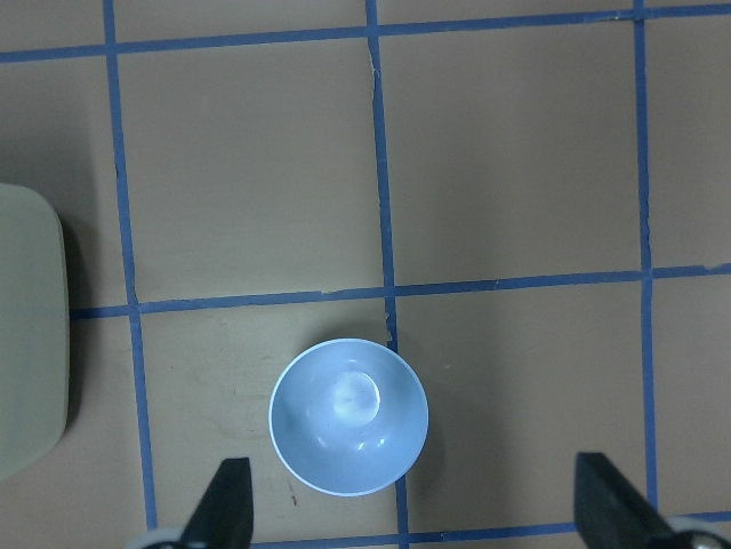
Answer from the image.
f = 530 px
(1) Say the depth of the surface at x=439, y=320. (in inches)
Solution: Depth: 19.8 in.
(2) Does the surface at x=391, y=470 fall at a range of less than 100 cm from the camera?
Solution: yes
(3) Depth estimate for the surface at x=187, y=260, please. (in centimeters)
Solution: Roughly 49.9 cm.
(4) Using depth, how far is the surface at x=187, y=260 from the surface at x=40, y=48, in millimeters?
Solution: Somewhere around 238 mm.
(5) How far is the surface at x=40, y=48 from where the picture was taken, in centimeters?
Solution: Roughly 48.9 cm.
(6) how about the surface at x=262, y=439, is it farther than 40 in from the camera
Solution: no
